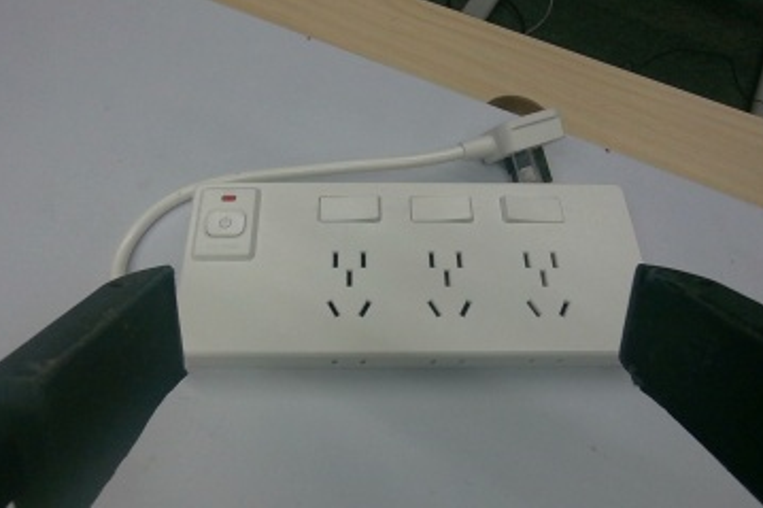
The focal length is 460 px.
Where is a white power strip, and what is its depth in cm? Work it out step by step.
Position in the image: (345, 275)
Edge pixels: (409, 185), (409, 364)
Apparent span = 364 − 185 = 179 px
Actual span ≈ 8.6 cm
Depth = focal length × actual span ÷ apparent span = 460 × 8.6 ÷ 179 = 22.1 cm
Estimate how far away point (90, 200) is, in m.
0.25
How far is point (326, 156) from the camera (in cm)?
26.6
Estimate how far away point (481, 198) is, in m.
0.23
